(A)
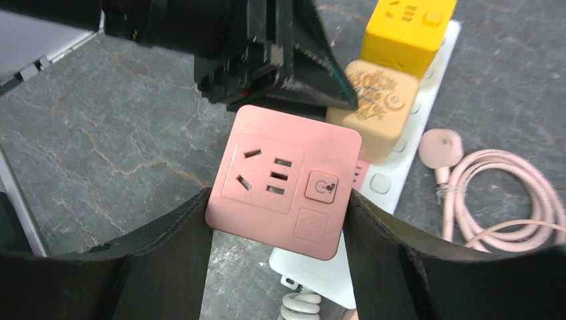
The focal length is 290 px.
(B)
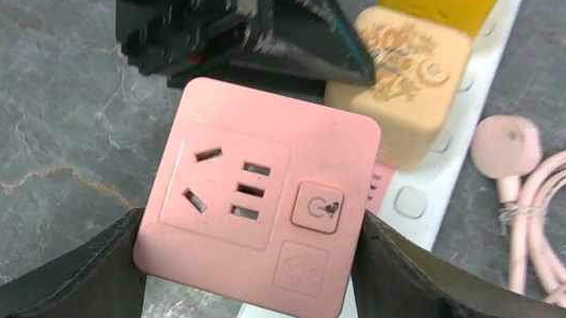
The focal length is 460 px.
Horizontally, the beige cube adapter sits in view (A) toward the right.
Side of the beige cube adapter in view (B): right.
